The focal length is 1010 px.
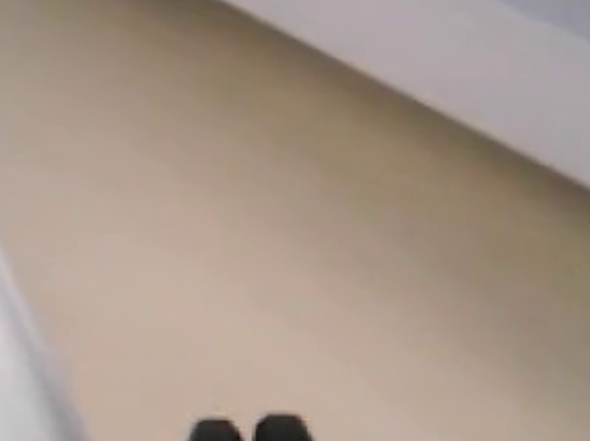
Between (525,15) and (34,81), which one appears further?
(34,81)

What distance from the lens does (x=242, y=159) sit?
0.666ft

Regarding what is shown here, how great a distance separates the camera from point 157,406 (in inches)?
6.72

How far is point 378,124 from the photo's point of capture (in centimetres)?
20.7

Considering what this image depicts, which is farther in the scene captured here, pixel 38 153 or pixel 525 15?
pixel 38 153

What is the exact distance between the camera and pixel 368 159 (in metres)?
0.202

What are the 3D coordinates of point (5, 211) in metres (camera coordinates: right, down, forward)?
(-0.057, -0.002, 0.198)

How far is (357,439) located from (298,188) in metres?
0.054

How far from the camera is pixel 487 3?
16.7 cm

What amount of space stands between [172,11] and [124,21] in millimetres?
11

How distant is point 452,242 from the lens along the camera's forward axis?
0.188 metres

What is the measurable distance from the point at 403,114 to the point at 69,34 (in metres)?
0.078

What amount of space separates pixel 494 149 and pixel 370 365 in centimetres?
5.4

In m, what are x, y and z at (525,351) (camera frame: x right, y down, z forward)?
(0.039, 0.022, 0.174)

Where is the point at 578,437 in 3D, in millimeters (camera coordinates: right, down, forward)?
(45, 35, 164)

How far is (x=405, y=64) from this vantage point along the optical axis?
0.186 m

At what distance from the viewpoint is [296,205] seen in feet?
0.641

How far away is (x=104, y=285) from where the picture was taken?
0.186m

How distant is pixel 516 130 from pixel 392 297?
3.7 centimetres

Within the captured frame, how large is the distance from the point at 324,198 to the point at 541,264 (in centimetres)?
4.2

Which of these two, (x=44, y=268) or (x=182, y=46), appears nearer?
(x=44, y=268)
